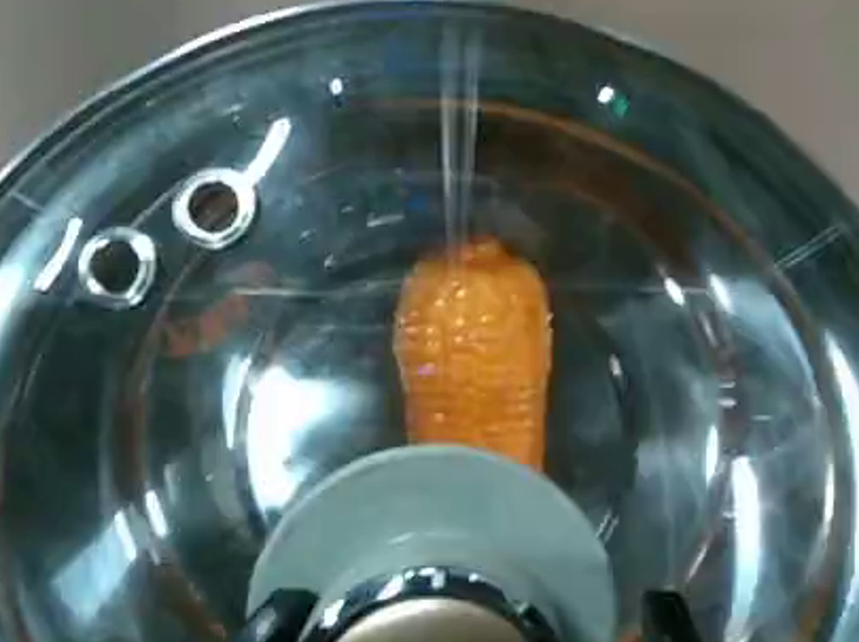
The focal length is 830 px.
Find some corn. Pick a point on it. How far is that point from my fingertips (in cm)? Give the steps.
Where the fingertips would meet: pixel (479, 623), depth ~ 15.6 cm
Corn: pixel (474, 318), depth ~ 22.8 cm
Ahead = object depth - fingertip depth = 22.8 - 15.6 = 7.2 cm
Right of the fingertips ~ -0.5 cm
Down from the fingertips ~ -6.1 cm
Straight-line distance = sqrt(ahead**2 + right**2 + down**2) = sqrt(7.2**2 + (-0.5)**2 + (-6.1)**2) = 9.4 cm
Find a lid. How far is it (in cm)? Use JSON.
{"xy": [168, 325], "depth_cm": 21.3}
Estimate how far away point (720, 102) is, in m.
0.17
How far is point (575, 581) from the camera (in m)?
0.14
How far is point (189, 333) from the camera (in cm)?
22.1
